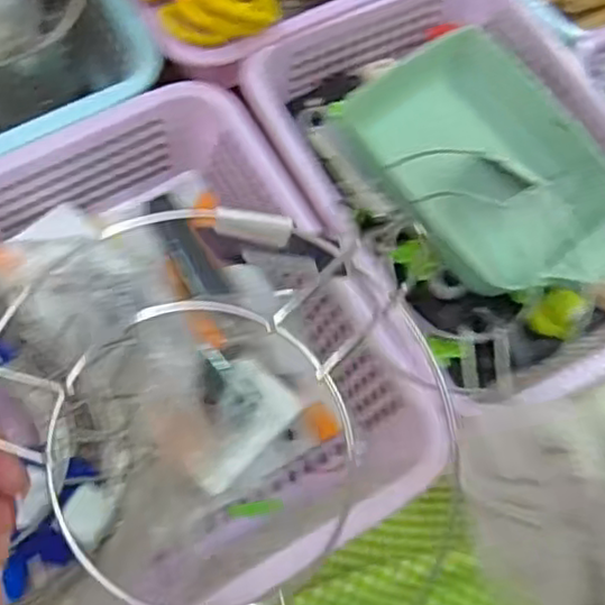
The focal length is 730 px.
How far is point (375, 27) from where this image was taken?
2.081 feet

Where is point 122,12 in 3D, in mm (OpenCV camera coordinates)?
(-147, -235, 567)

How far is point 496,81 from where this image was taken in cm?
58.6

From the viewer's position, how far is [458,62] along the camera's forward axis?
603 mm

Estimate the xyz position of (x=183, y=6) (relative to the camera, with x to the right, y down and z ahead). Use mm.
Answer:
(-91, -223, 531)

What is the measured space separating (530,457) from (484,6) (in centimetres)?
46.7

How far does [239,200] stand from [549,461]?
35.2 centimetres

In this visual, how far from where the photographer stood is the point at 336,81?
63.5 cm

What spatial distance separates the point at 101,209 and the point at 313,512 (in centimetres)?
28.8

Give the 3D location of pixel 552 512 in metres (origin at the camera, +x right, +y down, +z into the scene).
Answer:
(0.088, 0.075, 0.283)

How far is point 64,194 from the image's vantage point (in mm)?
551

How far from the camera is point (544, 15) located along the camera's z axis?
2.031 feet

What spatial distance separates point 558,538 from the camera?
0.281 meters

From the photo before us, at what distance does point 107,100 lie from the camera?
555mm

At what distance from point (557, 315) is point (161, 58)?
354mm

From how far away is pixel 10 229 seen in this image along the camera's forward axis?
0.533m

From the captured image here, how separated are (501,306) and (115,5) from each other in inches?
15.01

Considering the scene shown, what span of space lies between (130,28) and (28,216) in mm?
173
